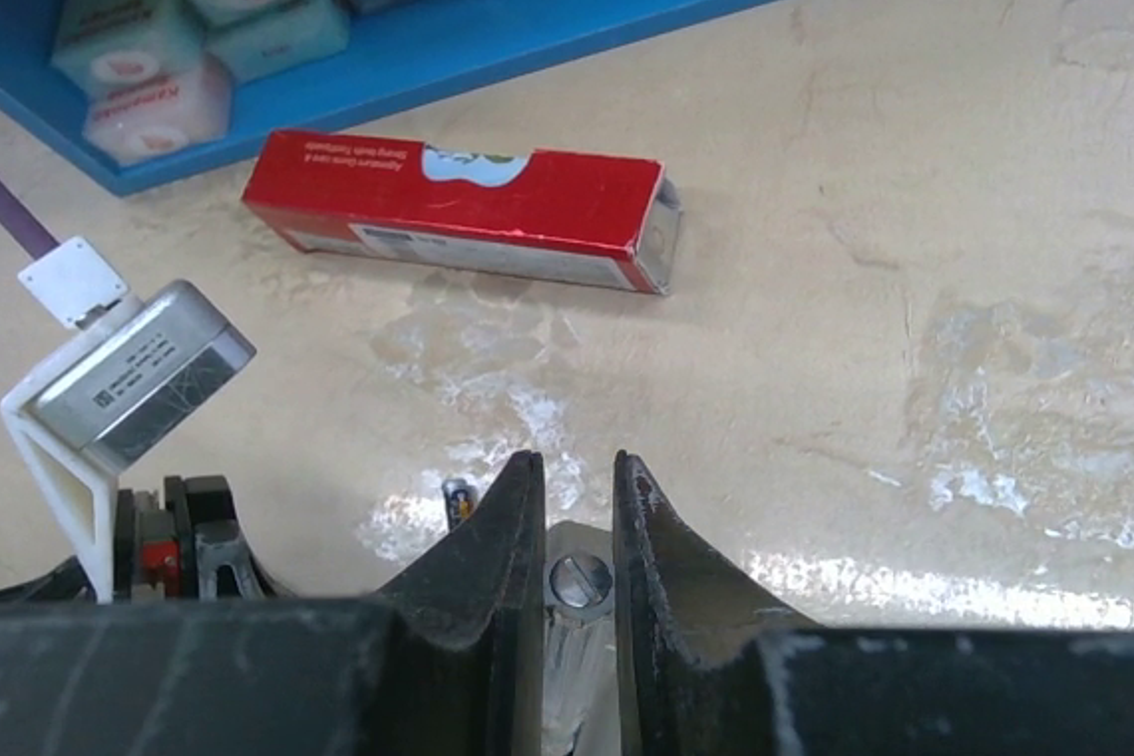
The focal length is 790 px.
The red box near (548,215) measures 2 in across.
